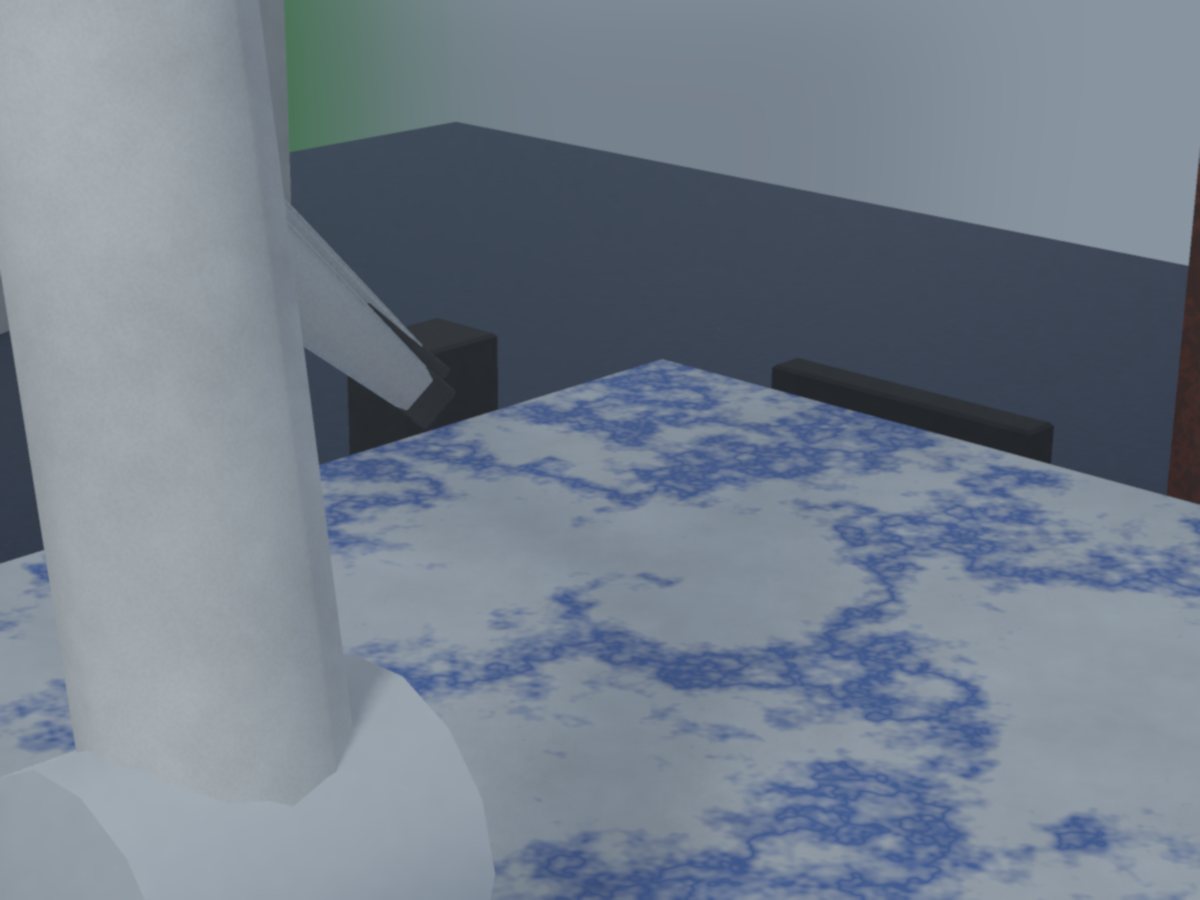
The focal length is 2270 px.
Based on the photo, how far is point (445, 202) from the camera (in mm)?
5620

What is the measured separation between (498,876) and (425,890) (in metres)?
0.288

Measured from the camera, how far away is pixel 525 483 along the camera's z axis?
47.79 inches

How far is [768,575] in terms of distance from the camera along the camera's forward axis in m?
1.094

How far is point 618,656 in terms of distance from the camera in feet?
3.291

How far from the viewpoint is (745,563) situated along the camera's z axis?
1.108 meters

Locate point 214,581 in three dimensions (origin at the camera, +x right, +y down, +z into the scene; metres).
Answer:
(-0.085, 0.029, 0.501)

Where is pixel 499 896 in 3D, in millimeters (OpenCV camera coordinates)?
(-36, 158, 807)

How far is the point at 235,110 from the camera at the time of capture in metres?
0.492

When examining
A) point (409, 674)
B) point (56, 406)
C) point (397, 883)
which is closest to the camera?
point (56, 406)

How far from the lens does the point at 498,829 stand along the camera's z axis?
0.853 meters

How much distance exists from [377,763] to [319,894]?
3.6cm

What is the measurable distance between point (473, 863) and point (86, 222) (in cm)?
17.9

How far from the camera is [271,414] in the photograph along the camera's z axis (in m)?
0.505

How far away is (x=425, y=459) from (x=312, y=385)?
2.971m

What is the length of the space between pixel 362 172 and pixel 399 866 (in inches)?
216.70

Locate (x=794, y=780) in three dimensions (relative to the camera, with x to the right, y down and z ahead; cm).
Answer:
(7.6, 13.0, 89.3)

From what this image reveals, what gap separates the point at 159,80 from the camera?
47.8 cm

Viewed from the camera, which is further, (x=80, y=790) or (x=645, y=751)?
(x=645, y=751)

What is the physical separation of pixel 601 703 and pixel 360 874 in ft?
1.438

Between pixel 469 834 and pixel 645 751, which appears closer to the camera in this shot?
pixel 469 834

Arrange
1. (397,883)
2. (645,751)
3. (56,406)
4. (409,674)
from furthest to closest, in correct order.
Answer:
(409,674) → (645,751) → (397,883) → (56,406)

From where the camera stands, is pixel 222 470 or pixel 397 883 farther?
pixel 397 883
